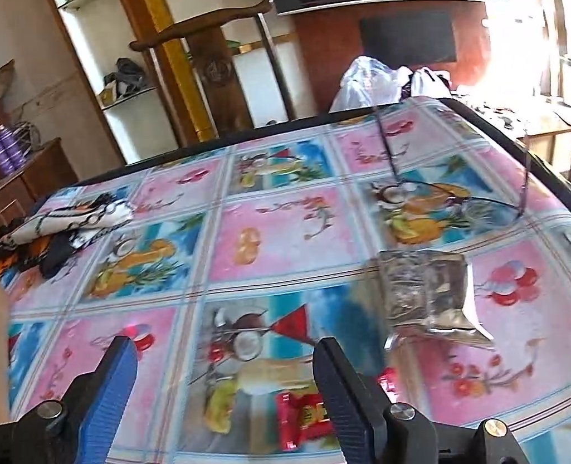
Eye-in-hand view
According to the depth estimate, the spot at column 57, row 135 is 55.9 inches from the camera.
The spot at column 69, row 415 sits 2.4 inches from the camera.
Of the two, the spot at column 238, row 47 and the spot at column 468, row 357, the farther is the spot at column 238, row 47.
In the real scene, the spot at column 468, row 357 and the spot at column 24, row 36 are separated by 75.9 inches, point to point.
